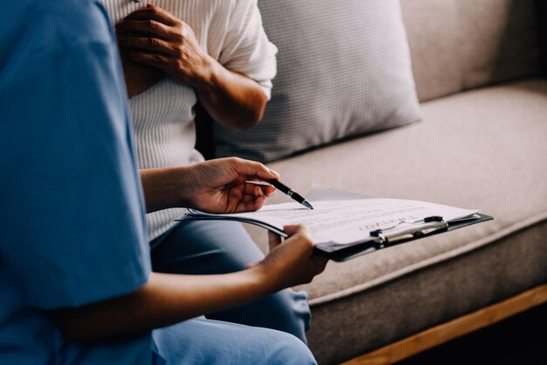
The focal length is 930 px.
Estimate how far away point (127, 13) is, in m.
1.43
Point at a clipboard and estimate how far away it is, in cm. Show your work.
Position in the image: (400, 236)
Edges: (316, 254), (491, 217)
Size in the image = sqrt((491 - 316)^2 + (254 - 217)^2) = 179 px
Physical size: about 21.1 cm
Distance from the camera = focal length * physical size / size in the image = 930 * 21.1 / 179 = 109.6 cm
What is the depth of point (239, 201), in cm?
132.1
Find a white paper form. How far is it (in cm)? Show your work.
Position in the image: (349, 214)
Edges: (213, 214), (475, 212)
Size in the image = sqrt((475 - 213)^2 + (214 - 212)^2) = 262 px
Physical size: about 33.3 cm
Distance from the camera = focal length * physical size / size in the image = 930 * 33.3 / 262 = 118.2 cm
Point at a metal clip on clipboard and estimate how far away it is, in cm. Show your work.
Position in the image: (410, 230)
Edges: (370, 235), (447, 222)
Size in the image = sqrt((447 - 370)^2 + (235 - 222)^2) = 78 px
Physical size: about 9.4 cm
Distance from the camera = focal length * physical size / size in the image = 930 * 9.4 / 78 = 112.1 cm
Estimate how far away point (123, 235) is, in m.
0.94
